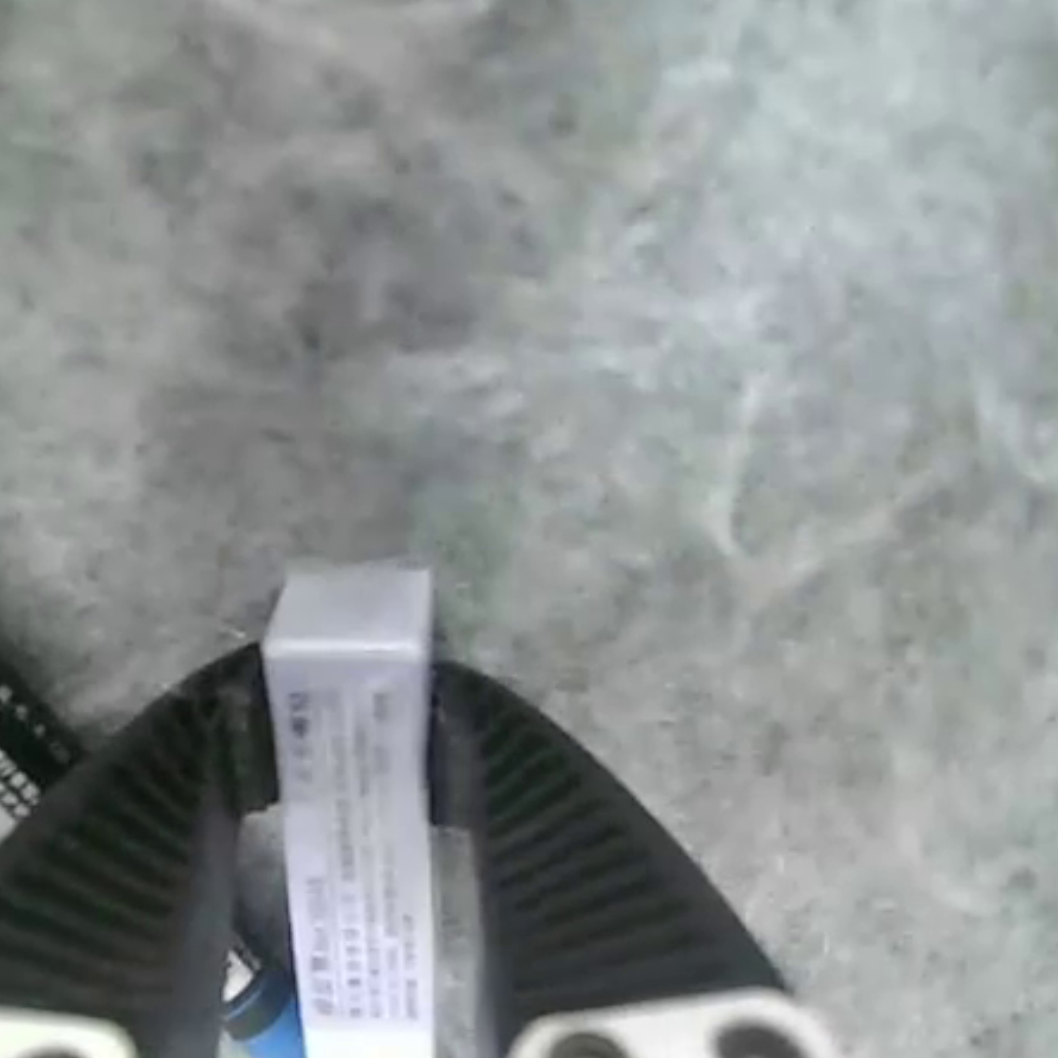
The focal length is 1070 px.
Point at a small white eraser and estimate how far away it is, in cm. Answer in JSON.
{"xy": [351, 894], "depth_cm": 12.7}
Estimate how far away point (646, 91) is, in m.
0.10
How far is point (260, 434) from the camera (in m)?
0.11
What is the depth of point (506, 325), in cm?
11.0
